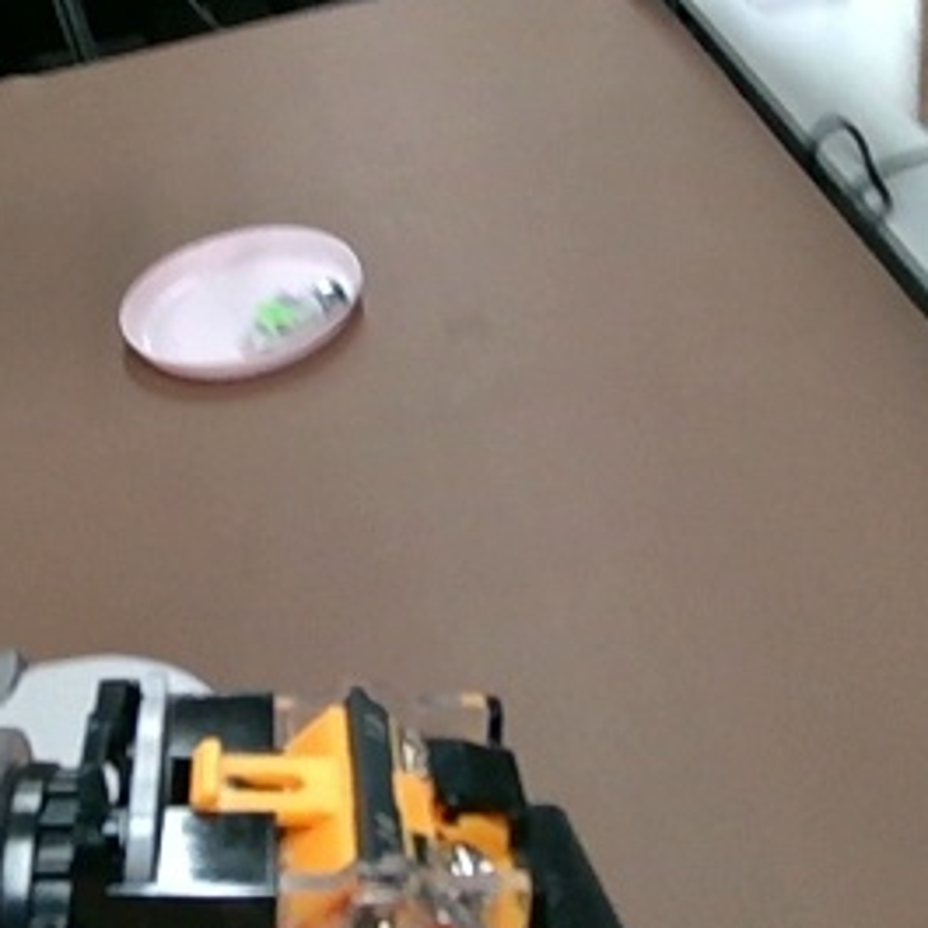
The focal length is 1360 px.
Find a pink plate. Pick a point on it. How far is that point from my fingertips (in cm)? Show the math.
Where the fingertips would meet: at (213, 863), depth ≈ 16.4 cm
Pink plate: at (243, 302), depth ≈ 103.8 cm
Ahead = object depth - fingertip depth = 103.8 - 16.4 = 87.4 cm
Right of the fingertips ≈ -3.5 cm
Down from the fingertips ≈ -11.1 cm
Total distance = √(ahead² + right² + down²) = √(87.4² + (-3.5)² + (-11.1)²) = 88.2 cm
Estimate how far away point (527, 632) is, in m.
0.72
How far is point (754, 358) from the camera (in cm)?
86.7
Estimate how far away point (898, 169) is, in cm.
103.1
